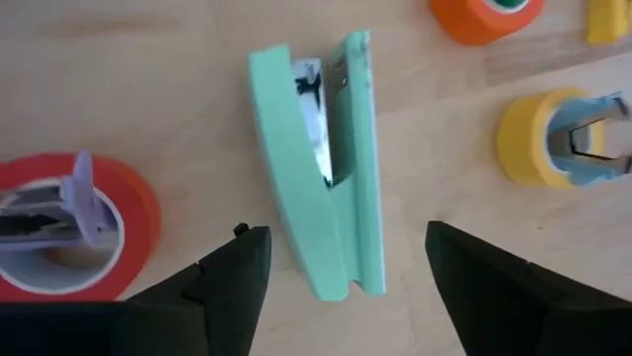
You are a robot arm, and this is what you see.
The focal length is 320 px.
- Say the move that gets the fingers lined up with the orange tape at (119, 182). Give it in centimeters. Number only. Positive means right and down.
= [-8.5, -1.3]
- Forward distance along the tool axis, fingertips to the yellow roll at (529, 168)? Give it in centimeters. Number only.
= 8.4
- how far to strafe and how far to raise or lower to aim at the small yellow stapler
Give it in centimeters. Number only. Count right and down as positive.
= [18.6, -7.3]
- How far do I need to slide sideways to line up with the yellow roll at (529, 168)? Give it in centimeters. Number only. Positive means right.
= 11.6
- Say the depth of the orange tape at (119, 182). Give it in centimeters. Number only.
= 12.0
